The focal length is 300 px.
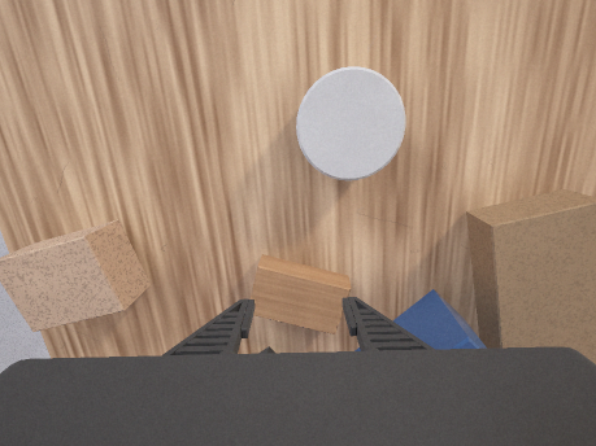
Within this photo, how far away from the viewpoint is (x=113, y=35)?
0.525ft

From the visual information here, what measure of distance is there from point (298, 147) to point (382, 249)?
83 mm

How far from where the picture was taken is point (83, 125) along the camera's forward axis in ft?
0.576

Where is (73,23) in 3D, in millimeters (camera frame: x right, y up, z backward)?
(-118, 105, -159)

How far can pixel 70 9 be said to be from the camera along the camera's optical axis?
0.157 m

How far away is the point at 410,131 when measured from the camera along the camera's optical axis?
16.7 cm

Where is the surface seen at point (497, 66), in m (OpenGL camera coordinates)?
(0.105, 0.082, -0.154)

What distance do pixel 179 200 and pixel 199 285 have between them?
0.198 feet

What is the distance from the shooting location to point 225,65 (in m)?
0.161

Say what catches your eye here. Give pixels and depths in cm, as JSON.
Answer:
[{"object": "cylinder", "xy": [351, 123], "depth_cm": 13.7}, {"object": "block", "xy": [299, 294], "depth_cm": 18.3}, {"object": "box", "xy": [73, 276], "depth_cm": 17.2}]

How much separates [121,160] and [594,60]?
0.264m

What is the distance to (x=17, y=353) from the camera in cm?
130.2

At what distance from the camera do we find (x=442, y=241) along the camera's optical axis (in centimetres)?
18.6

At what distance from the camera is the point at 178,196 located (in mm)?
186
